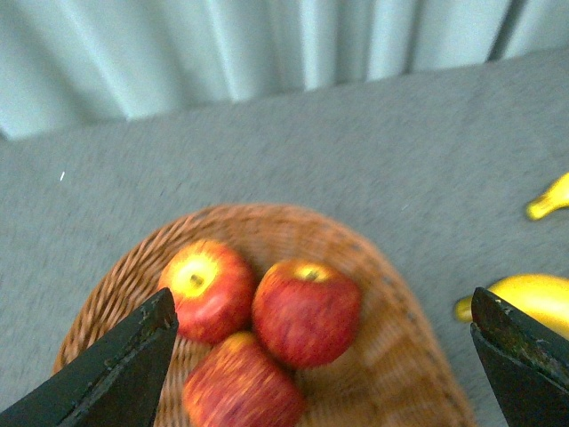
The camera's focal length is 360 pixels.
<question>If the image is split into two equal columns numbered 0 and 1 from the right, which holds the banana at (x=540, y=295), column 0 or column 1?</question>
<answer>column 0</answer>
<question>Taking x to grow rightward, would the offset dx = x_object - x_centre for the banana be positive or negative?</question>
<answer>positive</answer>
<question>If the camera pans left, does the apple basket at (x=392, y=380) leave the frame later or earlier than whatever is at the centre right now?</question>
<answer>earlier</answer>
